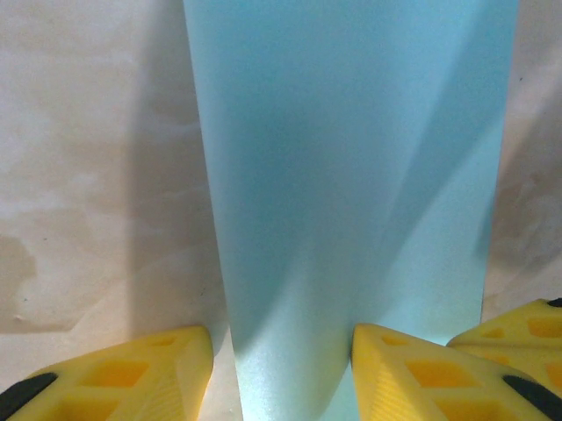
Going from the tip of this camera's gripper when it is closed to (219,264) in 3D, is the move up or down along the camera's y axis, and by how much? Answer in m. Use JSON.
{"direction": "up", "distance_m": 0.022}

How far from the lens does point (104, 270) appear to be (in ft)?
0.255

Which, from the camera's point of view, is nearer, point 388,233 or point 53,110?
point 53,110

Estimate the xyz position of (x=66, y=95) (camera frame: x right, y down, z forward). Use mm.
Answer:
(-40, -23, 66)

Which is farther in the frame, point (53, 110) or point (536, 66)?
point (536, 66)

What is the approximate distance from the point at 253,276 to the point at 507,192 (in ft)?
0.285

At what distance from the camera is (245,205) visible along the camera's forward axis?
8.4 centimetres

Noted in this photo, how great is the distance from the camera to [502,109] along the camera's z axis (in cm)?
10.1

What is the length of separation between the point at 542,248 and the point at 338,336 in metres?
0.084

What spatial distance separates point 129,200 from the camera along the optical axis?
75 millimetres

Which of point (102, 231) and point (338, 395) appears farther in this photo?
point (338, 395)

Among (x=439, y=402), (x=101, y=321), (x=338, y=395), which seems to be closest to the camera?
(x=439, y=402)

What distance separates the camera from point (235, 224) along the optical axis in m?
0.085

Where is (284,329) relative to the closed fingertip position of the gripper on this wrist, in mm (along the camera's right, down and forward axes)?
(2, -1, 4)

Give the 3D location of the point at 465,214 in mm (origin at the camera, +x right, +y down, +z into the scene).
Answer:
(60, 0, 108)

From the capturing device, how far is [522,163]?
110 mm

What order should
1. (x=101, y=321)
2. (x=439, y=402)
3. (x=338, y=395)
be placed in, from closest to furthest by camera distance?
(x=439, y=402) < (x=101, y=321) < (x=338, y=395)

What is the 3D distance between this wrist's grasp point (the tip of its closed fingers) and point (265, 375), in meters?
0.015

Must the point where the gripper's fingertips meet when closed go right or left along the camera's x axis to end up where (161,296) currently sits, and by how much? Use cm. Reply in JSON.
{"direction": "left", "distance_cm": 2.9}

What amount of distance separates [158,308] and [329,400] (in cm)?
6.5

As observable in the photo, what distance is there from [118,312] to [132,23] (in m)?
0.063

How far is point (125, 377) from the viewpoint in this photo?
0.073 m

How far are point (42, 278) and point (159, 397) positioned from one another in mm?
37

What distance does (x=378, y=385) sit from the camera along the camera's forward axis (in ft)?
0.238

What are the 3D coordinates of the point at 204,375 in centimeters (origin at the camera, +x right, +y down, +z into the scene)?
(-1.9, 4.4, 9.3)

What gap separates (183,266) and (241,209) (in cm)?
2.0

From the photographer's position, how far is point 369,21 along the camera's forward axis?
0.081 metres
